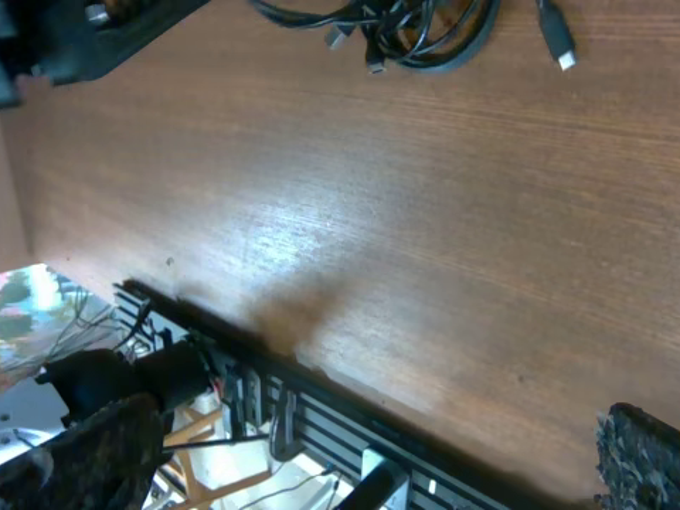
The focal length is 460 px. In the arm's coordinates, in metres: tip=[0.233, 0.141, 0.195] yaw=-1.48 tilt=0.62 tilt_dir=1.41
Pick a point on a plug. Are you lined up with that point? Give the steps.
Plug: pixel (554, 29)
Where the gripper would land if lowered straight down: (596, 233)
Error right in the image ≈ -0.030 m
Error up in the image ≈ 0.106 m
Image right, in the arm's axes = (cos(yaw), sin(yaw)) = (cos(-1.48), sin(-1.48)) = (0.091, -0.996)
Image up, in the arm's axes = (-sin(yaw), cos(yaw)) = (0.996, 0.091)
Move = error right × image right + error up × image up = -0.030 × (0.091, -0.996) + 0.106 × (0.996, 0.091) = (0.103, 0.040) m
Target = tip + move = (0.233, 0.141) + (0.103, 0.040) = (0.336, 0.181) m
Length of the move = √(0.103² + 0.040²) = 0.110 m
Lined up (within 0.02 m)? 0.110 ≥ 0.02, so no
